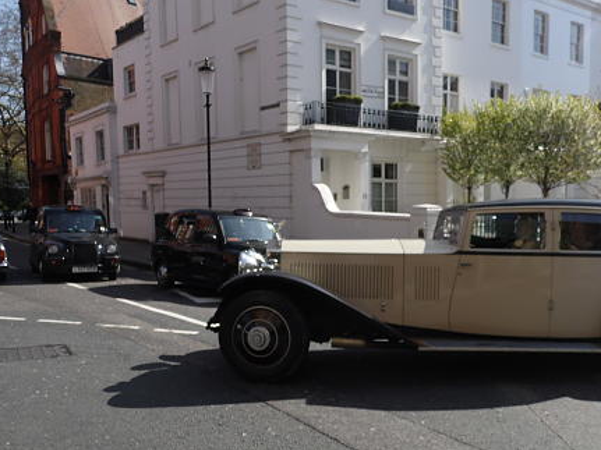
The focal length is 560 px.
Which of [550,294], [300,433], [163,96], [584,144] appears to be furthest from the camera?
[163,96]

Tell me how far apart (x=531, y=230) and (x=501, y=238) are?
1.03 feet

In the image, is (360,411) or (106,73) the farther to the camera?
(106,73)

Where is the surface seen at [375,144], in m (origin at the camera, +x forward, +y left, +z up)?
(19.57, -2.63, 2.79)

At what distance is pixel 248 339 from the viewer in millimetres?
5485

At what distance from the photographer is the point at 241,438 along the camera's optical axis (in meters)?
4.19

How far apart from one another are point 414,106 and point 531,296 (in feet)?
51.4

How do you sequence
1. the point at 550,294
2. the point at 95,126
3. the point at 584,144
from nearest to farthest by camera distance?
the point at 550,294, the point at 584,144, the point at 95,126

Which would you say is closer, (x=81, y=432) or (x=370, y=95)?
(x=81, y=432)

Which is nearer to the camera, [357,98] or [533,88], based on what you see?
[357,98]

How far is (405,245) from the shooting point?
601 centimetres

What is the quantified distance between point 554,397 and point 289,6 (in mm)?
16085

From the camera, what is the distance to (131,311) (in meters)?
9.80

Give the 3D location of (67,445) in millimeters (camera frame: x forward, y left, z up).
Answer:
(4160, 1702, -1619)

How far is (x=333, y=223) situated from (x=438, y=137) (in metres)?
6.30

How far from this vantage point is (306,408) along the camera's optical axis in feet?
15.7

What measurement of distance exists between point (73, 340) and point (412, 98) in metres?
16.4

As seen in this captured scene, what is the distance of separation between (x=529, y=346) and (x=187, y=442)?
3.18 metres

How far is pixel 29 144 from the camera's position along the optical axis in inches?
1750

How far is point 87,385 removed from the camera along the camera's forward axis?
559cm

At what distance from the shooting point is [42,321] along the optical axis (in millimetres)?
8920

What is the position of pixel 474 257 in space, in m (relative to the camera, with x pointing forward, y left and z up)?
(5.41, -1.71, -0.32)

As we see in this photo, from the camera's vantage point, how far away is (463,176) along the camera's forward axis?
19122mm
